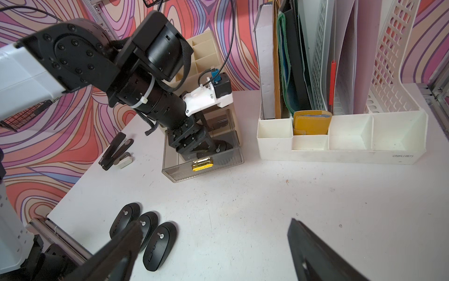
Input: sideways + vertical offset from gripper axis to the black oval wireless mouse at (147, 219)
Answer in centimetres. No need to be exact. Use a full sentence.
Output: To center the black oval wireless mouse at (147, 219) on the tool axis, the gripper moves 19 centimetres to the left and 29 centimetres down.
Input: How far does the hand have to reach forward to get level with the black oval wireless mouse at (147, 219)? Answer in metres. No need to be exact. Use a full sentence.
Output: The remaining forward travel before the fingers are even with the black oval wireless mouse at (147, 219) is 0.23 metres.
